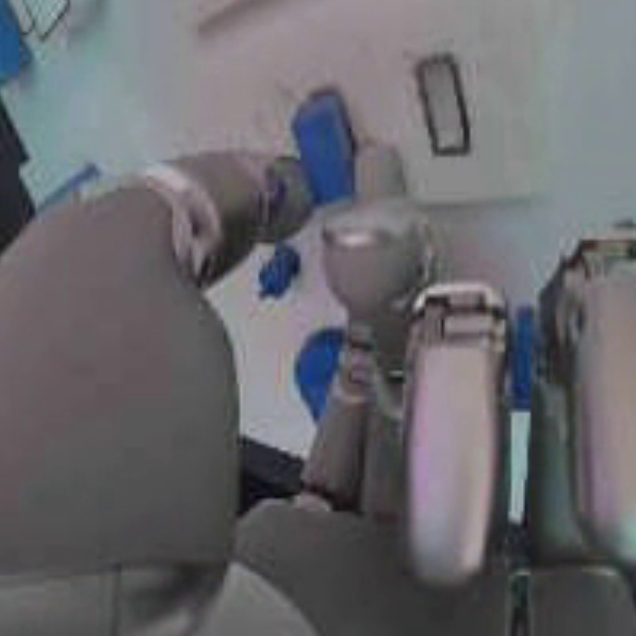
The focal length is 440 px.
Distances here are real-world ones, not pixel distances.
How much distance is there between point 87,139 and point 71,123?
1.5cm

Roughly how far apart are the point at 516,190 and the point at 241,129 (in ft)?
0.323

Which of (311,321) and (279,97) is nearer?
(279,97)

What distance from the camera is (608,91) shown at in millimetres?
94

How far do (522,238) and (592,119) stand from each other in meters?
0.040

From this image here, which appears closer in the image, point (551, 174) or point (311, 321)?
point (551, 174)

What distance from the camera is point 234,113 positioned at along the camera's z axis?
15.3 centimetres

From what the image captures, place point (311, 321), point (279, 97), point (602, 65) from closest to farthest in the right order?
point (602, 65) → point (279, 97) → point (311, 321)

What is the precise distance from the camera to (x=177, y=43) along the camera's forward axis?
14.7 cm

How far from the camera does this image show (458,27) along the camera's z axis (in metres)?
0.101

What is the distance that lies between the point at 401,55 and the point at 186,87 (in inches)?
3.56

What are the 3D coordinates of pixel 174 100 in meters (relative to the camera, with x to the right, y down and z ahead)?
(-0.060, -0.072, 0.165)

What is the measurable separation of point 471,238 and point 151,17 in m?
0.138

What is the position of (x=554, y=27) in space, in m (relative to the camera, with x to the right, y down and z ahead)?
(0.062, -0.057, 0.092)

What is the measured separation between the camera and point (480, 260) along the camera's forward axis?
146 mm

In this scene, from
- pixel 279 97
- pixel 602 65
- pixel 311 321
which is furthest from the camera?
pixel 311 321

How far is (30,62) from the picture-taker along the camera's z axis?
0.198 meters

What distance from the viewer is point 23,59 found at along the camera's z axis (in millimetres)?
189

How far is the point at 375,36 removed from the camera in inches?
4.42

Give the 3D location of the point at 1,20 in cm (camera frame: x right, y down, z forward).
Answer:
(-17.1, -12.6, 17.2)

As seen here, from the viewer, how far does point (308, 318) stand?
0.218 metres

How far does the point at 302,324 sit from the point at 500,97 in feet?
0.461
